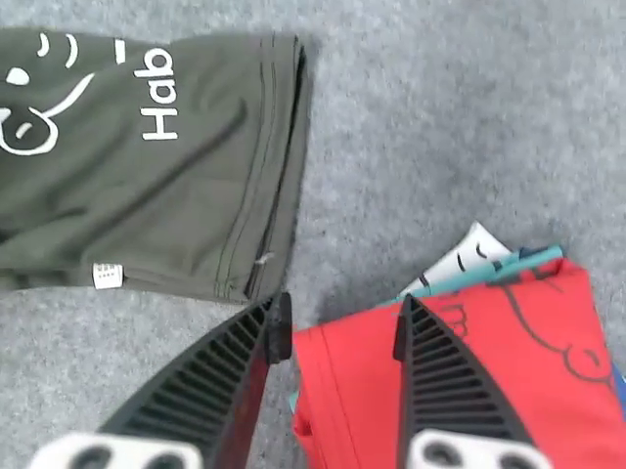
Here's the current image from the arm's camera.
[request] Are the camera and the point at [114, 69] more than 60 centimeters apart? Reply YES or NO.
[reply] NO.
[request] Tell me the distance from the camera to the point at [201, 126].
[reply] 25.4 centimeters.
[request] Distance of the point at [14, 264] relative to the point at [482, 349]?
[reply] 25.0 centimeters.
